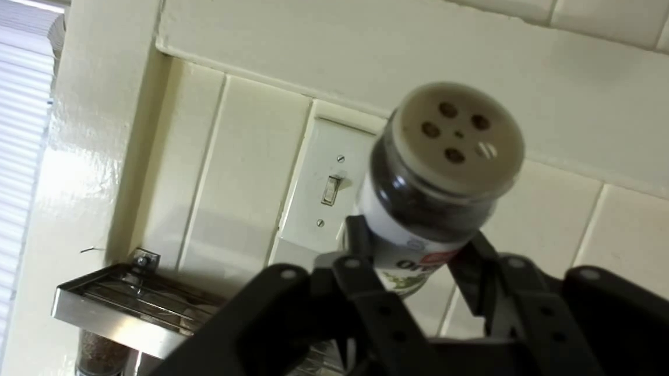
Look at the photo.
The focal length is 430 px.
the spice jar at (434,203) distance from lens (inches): 4.7
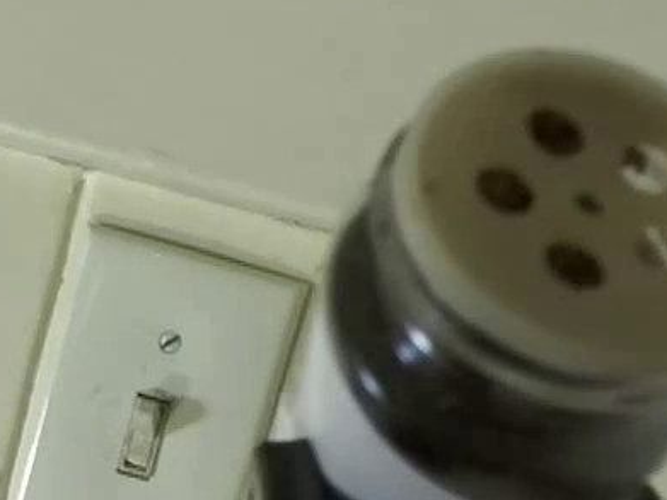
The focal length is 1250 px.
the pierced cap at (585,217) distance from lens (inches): 5.0
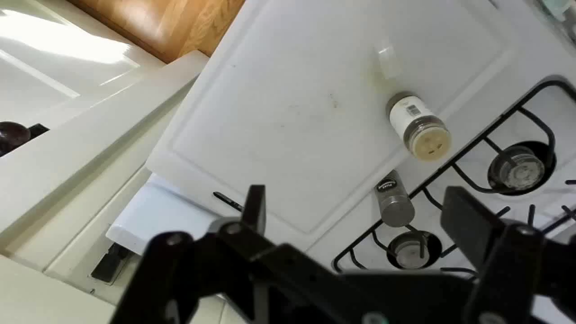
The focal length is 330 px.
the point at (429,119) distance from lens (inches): 13.3
